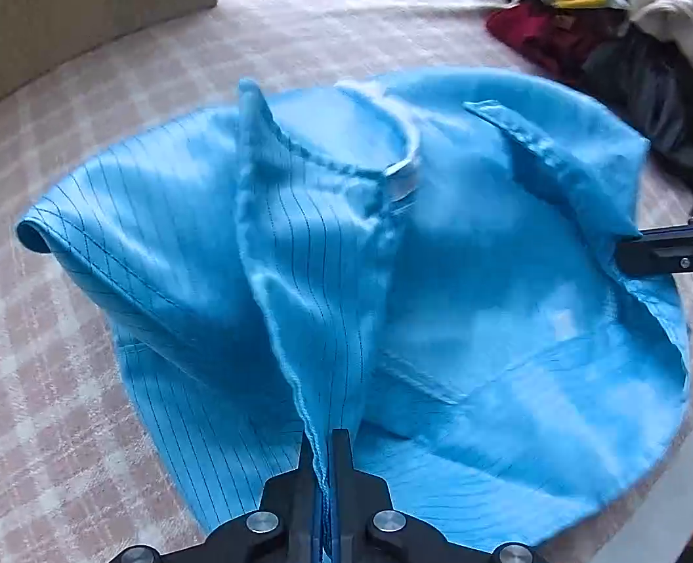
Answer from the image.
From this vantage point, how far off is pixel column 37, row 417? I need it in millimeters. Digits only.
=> 157
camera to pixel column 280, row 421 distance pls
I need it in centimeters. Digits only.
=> 15.5
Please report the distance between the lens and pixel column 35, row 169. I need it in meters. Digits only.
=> 0.224
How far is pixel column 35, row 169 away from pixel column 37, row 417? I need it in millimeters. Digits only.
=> 181
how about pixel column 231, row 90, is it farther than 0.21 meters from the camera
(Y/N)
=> Y.
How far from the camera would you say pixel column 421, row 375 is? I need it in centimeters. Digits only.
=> 16.5
